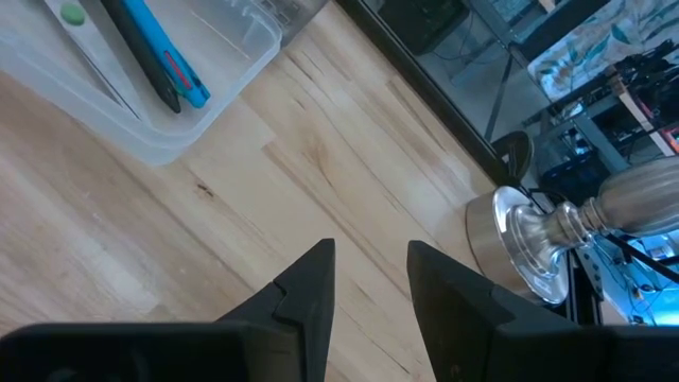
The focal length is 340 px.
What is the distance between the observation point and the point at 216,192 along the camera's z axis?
0.20m

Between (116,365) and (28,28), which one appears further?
(28,28)

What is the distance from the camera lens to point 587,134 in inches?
109.85

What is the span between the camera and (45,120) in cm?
16.3

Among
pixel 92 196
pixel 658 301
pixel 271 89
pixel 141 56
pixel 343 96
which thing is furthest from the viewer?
pixel 658 301

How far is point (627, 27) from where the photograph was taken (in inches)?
123.65

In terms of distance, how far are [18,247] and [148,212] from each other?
5.0 cm

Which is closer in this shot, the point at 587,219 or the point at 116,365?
the point at 116,365

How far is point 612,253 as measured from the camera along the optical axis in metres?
3.26

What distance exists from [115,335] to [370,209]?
0.799ft

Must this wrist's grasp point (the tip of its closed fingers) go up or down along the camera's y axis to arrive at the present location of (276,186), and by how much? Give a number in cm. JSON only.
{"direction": "up", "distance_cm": 2.4}

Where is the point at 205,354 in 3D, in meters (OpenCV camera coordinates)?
(-0.014, 0.017, 0.036)

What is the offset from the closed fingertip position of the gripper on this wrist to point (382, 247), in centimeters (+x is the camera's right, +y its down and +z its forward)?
(2.1, 2.2, 15.4)

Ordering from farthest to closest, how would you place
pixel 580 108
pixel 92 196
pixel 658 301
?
1. pixel 658 301
2. pixel 580 108
3. pixel 92 196

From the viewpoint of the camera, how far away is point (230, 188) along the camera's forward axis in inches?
8.16

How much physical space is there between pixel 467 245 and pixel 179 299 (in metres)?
0.26

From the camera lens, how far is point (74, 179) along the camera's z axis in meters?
0.16

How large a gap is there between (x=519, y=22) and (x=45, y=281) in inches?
152.59

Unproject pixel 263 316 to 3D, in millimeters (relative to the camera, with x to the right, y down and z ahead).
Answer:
(-14, 21, 60)

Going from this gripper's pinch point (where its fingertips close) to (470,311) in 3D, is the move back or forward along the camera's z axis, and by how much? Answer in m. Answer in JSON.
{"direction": "back", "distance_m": 0.044}

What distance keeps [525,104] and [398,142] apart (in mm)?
3950

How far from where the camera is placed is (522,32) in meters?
3.26

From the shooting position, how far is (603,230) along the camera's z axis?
30.0cm

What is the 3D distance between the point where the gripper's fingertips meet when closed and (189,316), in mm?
106

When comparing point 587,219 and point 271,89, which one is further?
point 587,219

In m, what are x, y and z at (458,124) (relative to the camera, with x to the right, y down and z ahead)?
(0.143, -0.085, 0.421)

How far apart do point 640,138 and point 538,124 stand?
83.5cm
